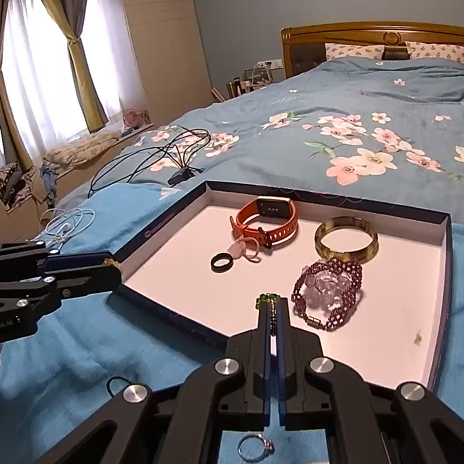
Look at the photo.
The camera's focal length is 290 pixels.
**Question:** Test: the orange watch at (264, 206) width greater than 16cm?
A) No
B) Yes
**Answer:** A)

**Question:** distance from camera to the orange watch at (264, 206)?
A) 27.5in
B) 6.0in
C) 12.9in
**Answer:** C)

